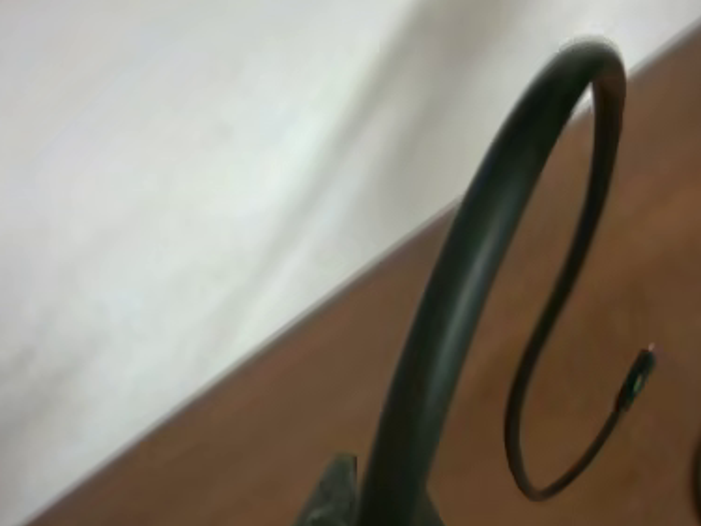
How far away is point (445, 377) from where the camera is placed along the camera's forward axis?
0.067 meters

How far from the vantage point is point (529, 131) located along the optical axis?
0.073m

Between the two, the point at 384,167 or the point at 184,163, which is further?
the point at 384,167

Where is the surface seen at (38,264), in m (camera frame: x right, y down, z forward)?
(-0.183, 0.001, 0.365)

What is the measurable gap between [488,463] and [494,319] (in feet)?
0.377

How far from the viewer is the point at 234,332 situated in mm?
517

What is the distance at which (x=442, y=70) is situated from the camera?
0.424m

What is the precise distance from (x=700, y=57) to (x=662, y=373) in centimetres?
30.4

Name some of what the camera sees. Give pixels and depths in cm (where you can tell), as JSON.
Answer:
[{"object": "small plug", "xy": [642, 377], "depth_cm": 43.6}, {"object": "held cable", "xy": [464, 270]}]

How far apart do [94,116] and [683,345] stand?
419 mm

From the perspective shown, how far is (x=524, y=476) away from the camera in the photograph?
434 millimetres

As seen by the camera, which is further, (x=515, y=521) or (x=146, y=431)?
(x=146, y=431)

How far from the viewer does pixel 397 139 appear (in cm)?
45.1

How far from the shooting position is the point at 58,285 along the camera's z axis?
0.385 meters

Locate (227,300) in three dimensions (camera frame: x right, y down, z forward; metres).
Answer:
(-0.096, 0.030, 0.482)

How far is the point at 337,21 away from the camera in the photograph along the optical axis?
0.352m

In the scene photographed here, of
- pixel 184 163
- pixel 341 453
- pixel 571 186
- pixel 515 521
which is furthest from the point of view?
pixel 571 186

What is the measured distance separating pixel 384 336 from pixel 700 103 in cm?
34.5
